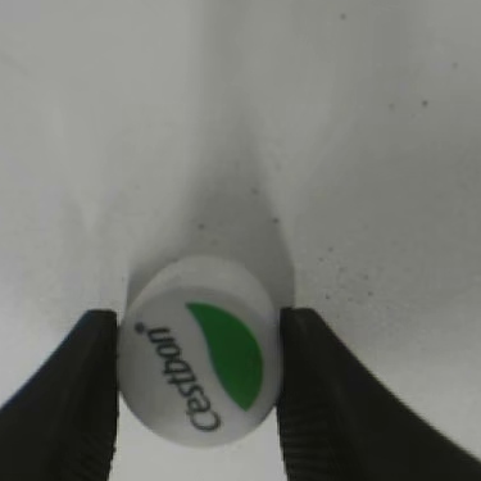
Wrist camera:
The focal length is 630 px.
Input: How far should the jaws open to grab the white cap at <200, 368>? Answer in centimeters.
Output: 2.8 cm.
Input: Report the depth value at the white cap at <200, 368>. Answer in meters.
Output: 0.109 m.
